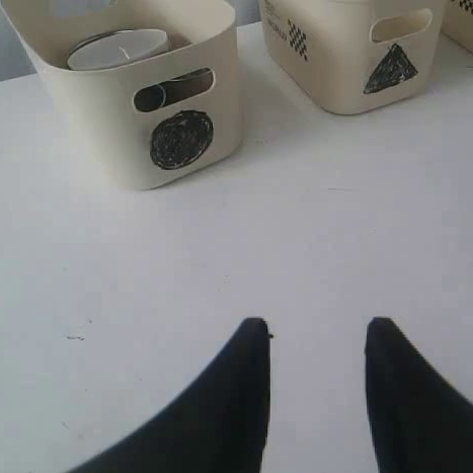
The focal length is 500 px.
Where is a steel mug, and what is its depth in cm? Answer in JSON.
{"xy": [117, 48], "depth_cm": 58.2}
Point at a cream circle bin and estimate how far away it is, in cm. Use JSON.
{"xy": [180, 142], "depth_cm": 48.6}
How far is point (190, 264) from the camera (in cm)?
44.3
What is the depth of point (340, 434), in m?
0.34
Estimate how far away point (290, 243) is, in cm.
45.9
